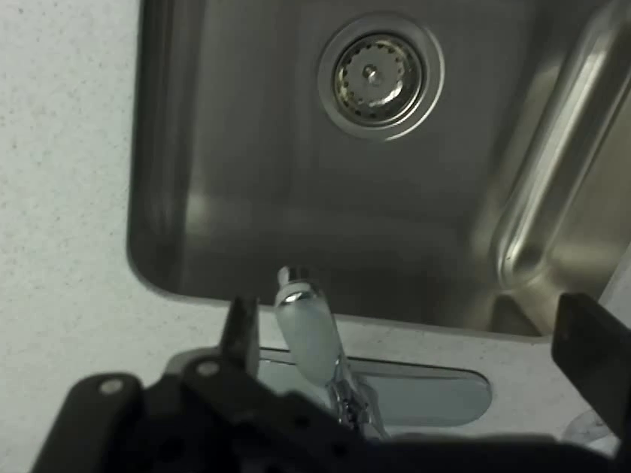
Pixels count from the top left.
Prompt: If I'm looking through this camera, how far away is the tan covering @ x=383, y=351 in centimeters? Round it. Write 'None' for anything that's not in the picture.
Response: None

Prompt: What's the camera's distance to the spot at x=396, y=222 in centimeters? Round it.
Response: Looking through the camera, the spot at x=396, y=222 is about 57 cm away.

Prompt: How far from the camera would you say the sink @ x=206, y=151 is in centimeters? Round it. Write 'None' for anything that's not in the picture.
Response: From where the picture was taken, the sink @ x=206, y=151 is about 52 cm away.

